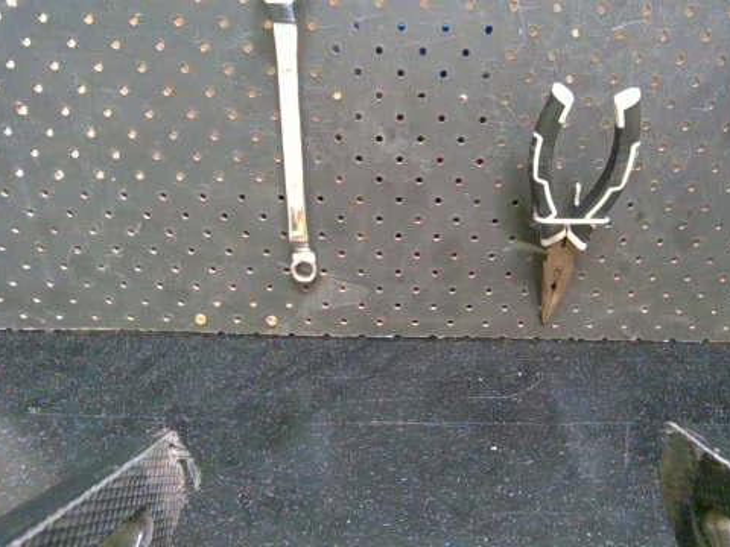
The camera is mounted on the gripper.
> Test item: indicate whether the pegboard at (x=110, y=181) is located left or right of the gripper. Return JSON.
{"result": "left"}
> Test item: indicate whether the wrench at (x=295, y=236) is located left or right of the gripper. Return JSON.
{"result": "left"}
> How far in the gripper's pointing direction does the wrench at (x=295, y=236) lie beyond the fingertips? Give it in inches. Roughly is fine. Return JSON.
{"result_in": 9}
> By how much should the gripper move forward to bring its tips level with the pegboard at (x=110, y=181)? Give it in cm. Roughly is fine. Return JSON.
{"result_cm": 24}
